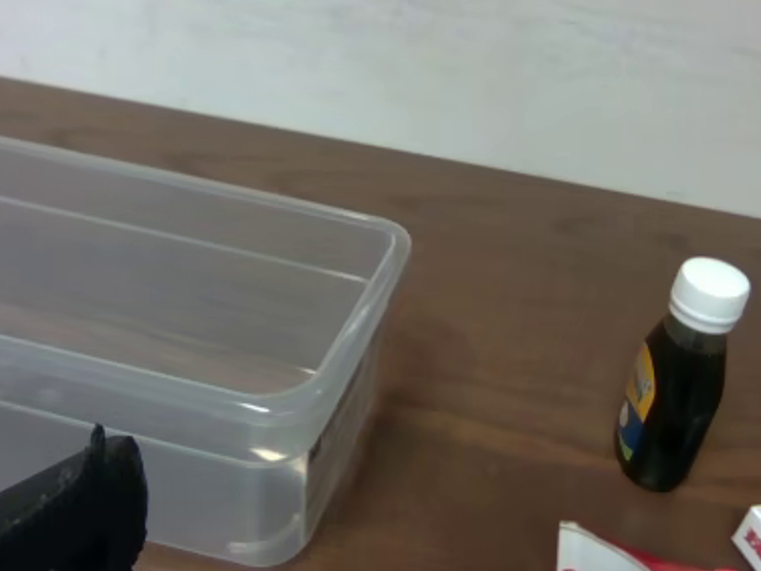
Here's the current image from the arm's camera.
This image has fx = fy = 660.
Q1. I'm curious how wide the bottle is.
(A) 37 millimetres (B) 60 millimetres
A1. (A) 37 millimetres

Q2. I'm curious how wide the white cap is.
(A) 29 millimetres (B) 90 millimetres (C) 16 millimetres (D) 51 millimetres
A2. (A) 29 millimetres

Q3. Quick one: depth of the bottle?
(A) 609 millimetres (B) 136 millimetres (C) 287 millimetres
A3. (C) 287 millimetres

Q4. Is the container at pixel (71, 289) nearer the camera than the white cap, or is it the reverse?
(A) the container (B) the white cap
A4. (B) the white cap

Q5. Give me the direct distance from the bottle at pixel (677, 382) to the white cap at pixel (711, 287).
(A) 100 millimetres (B) 47 millimetres (C) 214 millimetres (D) 459 millimetres
A5. (B) 47 millimetres

